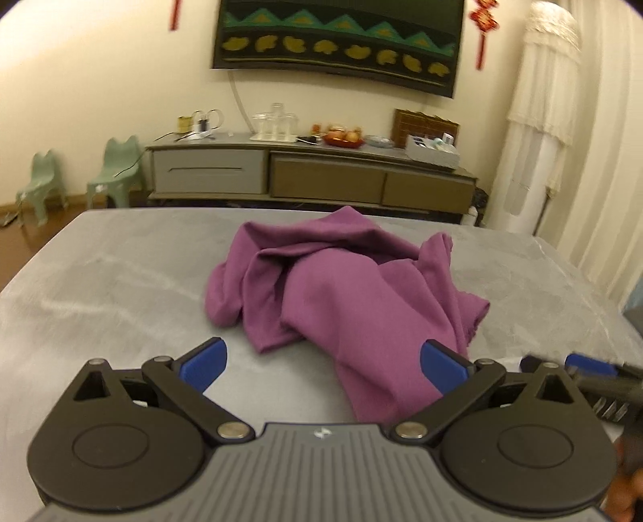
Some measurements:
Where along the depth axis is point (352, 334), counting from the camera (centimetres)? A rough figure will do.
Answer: 26 centimetres
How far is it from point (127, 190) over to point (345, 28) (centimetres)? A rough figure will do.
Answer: 137 centimetres
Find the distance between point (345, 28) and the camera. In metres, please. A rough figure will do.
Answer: 1.12 metres
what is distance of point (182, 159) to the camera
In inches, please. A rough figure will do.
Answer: 48 inches
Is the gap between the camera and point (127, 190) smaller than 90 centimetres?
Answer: no
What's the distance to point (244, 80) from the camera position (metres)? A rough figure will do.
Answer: 1.29 metres
